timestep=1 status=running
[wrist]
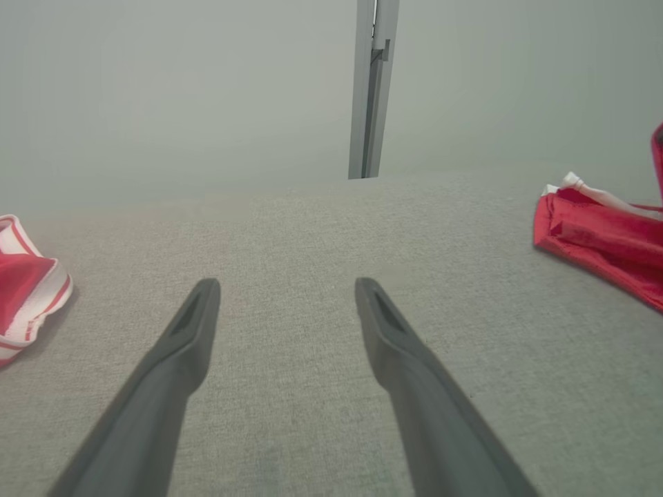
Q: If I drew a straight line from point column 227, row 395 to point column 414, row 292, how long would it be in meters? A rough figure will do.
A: 0.14
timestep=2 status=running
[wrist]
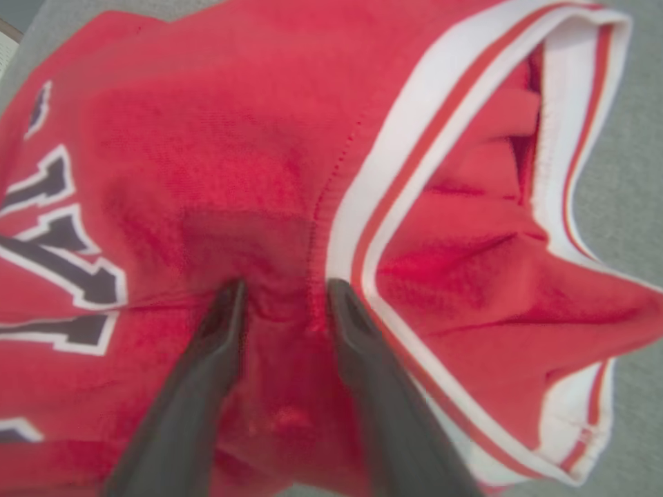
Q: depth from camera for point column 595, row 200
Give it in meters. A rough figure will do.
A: 0.13
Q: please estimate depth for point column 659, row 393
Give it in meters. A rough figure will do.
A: 0.13
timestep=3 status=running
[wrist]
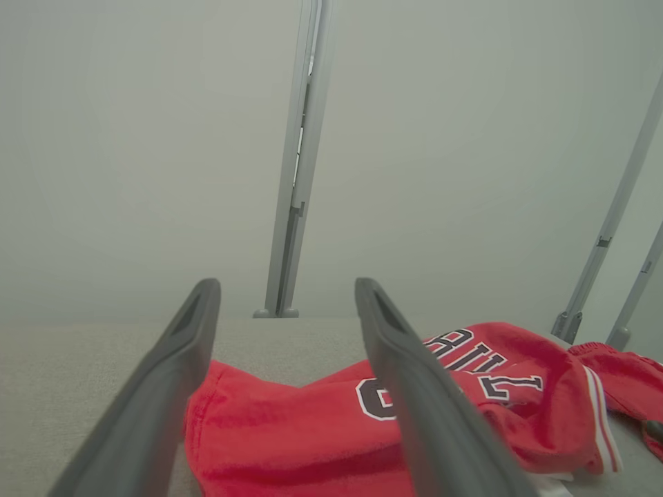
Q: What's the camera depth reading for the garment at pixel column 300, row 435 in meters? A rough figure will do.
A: 0.24
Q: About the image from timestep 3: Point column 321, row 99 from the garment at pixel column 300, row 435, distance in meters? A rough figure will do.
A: 0.63
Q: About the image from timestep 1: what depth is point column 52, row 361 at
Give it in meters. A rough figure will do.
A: 0.18
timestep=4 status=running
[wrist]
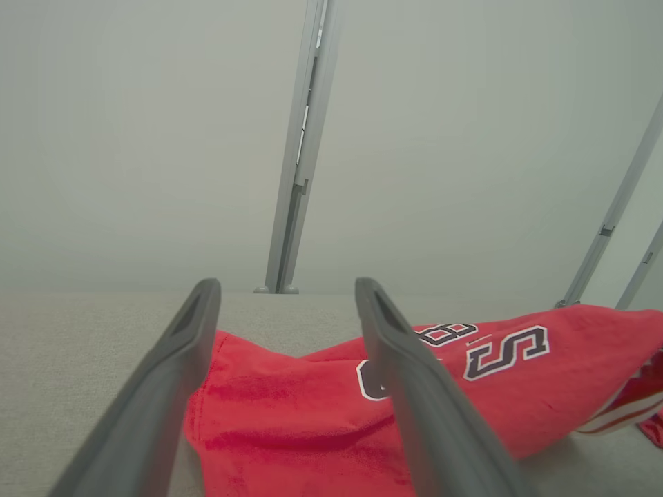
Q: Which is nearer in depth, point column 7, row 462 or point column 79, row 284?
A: point column 7, row 462
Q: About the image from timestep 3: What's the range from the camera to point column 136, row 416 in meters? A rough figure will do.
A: 0.06
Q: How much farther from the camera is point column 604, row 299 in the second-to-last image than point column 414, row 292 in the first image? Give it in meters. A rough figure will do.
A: 0.93
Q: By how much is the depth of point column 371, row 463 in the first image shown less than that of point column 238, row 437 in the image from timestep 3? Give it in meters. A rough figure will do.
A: 0.08
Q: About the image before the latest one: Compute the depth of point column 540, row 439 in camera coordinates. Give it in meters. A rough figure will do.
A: 0.27
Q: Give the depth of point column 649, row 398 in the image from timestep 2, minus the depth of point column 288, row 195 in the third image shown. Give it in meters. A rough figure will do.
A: -0.60
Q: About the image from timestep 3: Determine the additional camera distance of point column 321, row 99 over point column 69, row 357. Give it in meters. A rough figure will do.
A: 0.38
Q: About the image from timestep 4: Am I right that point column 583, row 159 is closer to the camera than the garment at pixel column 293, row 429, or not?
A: no
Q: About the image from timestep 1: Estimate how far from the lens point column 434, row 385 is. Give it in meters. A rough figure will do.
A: 0.07
